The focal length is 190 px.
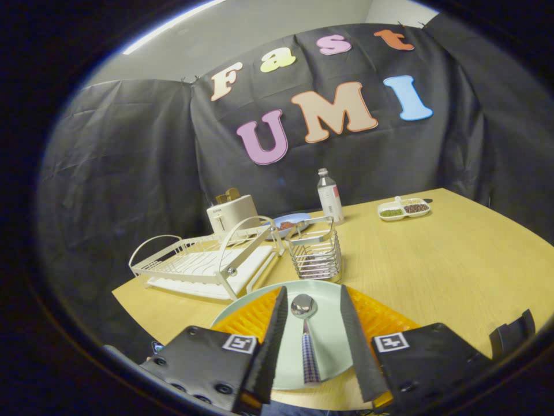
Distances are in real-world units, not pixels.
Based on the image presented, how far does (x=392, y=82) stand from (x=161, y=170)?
1.265 metres

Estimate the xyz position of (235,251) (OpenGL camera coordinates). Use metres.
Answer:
(-0.127, -0.143, -0.544)

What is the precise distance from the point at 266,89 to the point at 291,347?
1169mm

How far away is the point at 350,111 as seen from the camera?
28.03 inches

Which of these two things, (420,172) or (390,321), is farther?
(420,172)

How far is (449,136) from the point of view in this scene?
49.1 centimetres

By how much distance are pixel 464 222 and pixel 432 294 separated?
0.262 meters

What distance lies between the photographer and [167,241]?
0.852 metres

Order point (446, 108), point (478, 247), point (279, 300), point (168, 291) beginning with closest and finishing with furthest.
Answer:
point (279, 300) → point (478, 247) → point (168, 291) → point (446, 108)

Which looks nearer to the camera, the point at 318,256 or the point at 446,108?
the point at 318,256

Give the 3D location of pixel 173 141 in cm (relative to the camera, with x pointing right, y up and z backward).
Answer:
(-65.8, 45.3, -96.3)

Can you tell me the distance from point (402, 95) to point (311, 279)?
911 millimetres

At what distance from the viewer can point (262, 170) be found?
1.002 meters

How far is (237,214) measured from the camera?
650 mm

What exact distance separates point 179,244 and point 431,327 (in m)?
0.729

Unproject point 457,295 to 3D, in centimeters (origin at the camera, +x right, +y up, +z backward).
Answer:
(21.4, -12.7, -12.6)

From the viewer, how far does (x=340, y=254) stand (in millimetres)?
326

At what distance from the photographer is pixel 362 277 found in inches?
10.27

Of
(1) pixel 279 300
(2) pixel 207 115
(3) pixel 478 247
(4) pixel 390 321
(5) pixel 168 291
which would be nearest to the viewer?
(4) pixel 390 321

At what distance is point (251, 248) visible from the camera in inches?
13.66

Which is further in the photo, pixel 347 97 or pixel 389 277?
pixel 347 97

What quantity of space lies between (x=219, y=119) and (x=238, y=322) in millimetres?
1217

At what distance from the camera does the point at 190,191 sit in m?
1.049
